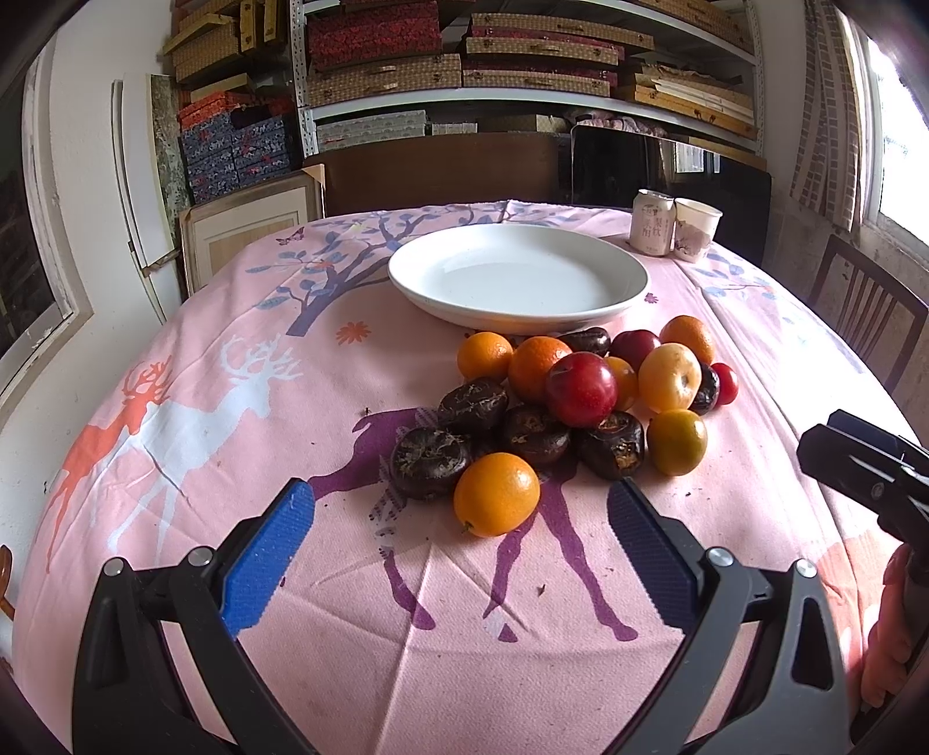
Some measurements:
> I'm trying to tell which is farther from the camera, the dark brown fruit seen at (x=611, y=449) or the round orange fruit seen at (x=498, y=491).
The dark brown fruit.
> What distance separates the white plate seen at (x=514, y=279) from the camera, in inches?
Around 14 inches.
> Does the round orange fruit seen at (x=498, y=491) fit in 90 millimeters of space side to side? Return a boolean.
True
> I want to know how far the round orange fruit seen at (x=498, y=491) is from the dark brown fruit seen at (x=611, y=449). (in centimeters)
Around 7 centimeters.
